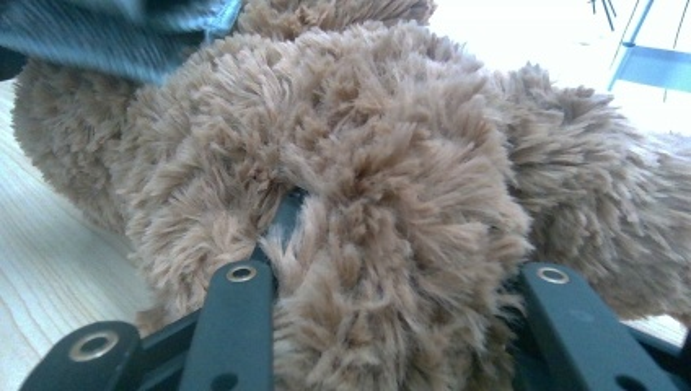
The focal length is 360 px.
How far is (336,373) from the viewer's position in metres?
0.064

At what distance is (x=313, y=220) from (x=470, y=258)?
33 millimetres

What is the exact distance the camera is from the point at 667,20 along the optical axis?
4.903 feet

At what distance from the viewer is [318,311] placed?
6.8cm

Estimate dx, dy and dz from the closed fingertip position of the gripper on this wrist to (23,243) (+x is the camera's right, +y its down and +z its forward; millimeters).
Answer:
(-185, 20, 80)

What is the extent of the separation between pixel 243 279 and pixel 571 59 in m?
2.338

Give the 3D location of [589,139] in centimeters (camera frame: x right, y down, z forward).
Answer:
(5.6, -1.3, 8.1)

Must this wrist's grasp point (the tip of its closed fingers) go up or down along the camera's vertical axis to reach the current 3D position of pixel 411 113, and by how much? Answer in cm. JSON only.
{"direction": "up", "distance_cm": 2.5}

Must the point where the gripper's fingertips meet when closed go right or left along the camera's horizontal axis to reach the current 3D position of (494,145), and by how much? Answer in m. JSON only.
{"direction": "right", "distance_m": 0.024}

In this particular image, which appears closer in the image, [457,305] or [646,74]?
[457,305]

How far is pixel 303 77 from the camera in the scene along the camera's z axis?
8.9 cm

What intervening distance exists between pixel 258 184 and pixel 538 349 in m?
0.069

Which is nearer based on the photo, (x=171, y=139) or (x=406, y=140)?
(x=406, y=140)

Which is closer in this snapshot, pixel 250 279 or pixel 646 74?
pixel 250 279

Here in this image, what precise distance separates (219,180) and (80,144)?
0.100 meters

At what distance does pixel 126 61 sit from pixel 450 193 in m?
0.129

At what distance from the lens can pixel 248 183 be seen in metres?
0.088

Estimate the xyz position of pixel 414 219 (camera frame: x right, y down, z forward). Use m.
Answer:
(0.014, 0.005, 0.072)

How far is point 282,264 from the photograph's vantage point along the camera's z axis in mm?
73

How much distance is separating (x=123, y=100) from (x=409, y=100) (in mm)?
114

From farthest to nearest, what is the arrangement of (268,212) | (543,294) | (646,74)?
(646,74), (268,212), (543,294)

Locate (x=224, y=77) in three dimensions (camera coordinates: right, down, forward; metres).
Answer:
(-0.033, -0.033, 0.097)

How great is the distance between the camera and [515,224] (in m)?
0.071

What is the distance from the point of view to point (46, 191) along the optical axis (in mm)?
229

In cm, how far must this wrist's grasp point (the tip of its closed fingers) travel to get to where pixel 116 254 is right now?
15.2

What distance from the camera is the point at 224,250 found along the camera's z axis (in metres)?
0.083

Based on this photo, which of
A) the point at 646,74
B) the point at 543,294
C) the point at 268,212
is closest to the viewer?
the point at 543,294
